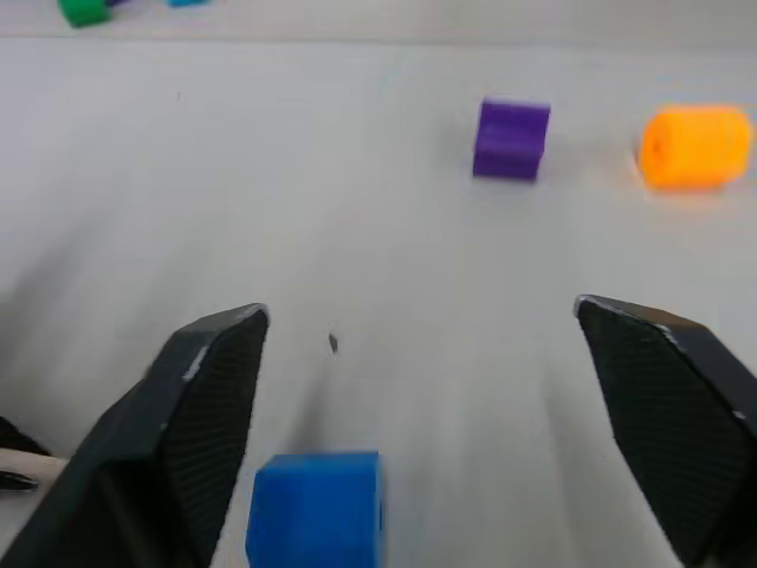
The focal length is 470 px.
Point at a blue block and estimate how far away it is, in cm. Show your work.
Position in the image: (316, 515)
Endpoints: (250, 509), (383, 509)
Span in the image = 383 − 250 = 133 px
Physical span ≈ 3.1 cm
Distance = focal length × physical span / span in the image = 470 × 3.1 / 133 = 11.0 cm
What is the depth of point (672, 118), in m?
0.190
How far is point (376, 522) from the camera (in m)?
0.106
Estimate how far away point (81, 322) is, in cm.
17.6
